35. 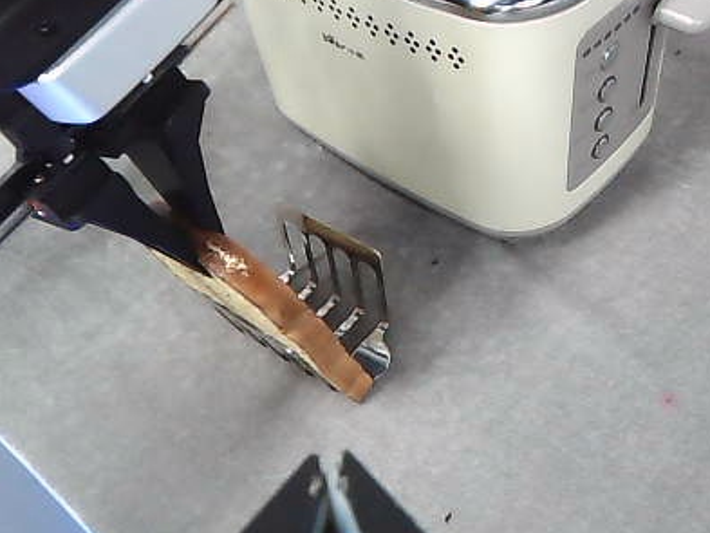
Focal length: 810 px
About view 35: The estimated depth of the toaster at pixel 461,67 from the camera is 39.8 centimetres.
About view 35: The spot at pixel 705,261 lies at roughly 47.9 centimetres from the camera.
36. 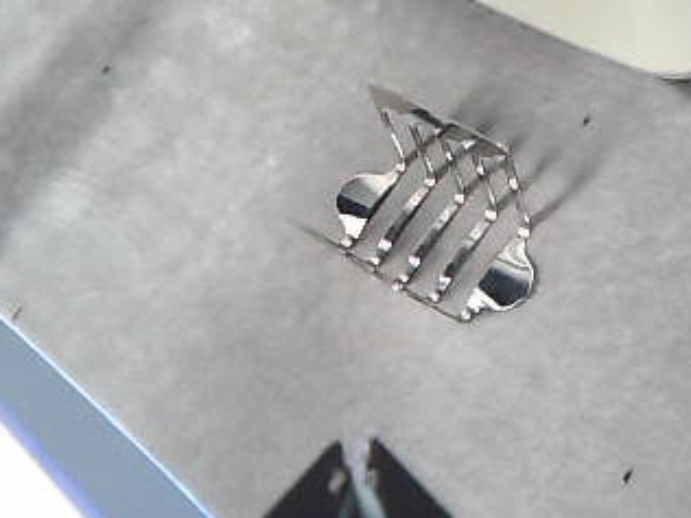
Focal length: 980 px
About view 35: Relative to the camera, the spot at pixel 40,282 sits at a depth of 55.3 centimetres.
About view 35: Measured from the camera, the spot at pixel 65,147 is 29.4 centimetres away.
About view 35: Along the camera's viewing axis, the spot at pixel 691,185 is 51.3 centimetres out.
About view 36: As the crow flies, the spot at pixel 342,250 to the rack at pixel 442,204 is 5.5 centimetres.
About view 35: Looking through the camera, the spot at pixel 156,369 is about 49.6 centimetres away.
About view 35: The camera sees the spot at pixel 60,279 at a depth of 55.1 centimetres.
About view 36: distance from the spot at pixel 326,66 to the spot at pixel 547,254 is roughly 16.9 centimetres
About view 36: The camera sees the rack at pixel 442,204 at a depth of 47.3 centimetres.
